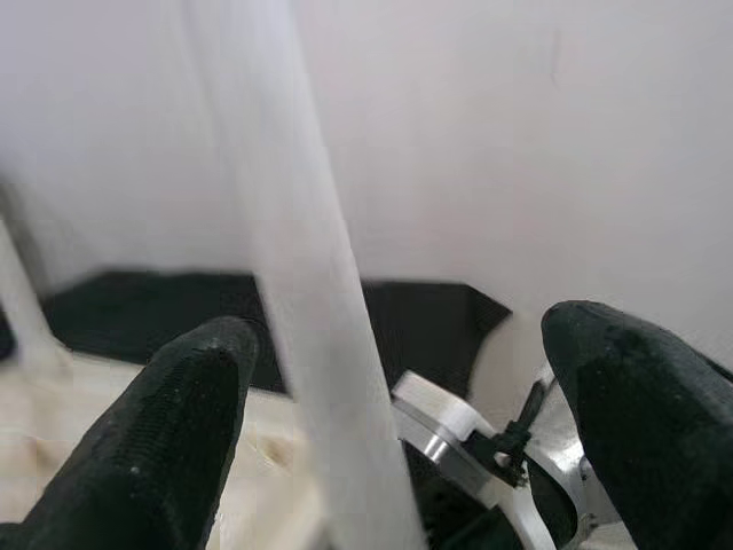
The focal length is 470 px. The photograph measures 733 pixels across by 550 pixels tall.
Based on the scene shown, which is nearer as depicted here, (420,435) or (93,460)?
(93,460)

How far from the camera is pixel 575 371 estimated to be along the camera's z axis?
86 millimetres

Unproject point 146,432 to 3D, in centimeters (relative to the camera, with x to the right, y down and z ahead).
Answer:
(-3.0, 2.2, 6.4)

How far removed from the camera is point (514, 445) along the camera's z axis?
21.0 cm

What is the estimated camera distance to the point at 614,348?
76 mm

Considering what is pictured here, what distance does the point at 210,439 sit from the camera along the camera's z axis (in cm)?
7.5

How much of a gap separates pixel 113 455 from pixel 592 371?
75 mm

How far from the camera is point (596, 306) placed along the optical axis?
9.1cm

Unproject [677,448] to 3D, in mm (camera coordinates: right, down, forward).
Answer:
(42, 24, 63)

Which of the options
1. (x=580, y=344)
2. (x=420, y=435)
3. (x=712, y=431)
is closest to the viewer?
(x=712, y=431)

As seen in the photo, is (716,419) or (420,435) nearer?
(716,419)

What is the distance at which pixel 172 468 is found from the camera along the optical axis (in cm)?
6.4

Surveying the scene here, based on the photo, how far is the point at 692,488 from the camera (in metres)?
0.06

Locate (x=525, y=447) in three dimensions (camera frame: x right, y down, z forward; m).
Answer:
(0.071, 0.078, 0.210)

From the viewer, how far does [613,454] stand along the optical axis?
0.08 m

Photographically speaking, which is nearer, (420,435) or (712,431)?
(712,431)

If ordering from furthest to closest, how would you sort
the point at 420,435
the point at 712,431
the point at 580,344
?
the point at 420,435, the point at 580,344, the point at 712,431

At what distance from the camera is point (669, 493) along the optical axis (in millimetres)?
64

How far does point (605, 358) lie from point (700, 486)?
2.2cm

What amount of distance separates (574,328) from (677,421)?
2.8 centimetres

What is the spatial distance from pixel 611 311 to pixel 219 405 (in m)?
0.07

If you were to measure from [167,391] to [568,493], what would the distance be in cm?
19.8

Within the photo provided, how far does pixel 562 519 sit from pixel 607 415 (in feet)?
0.56
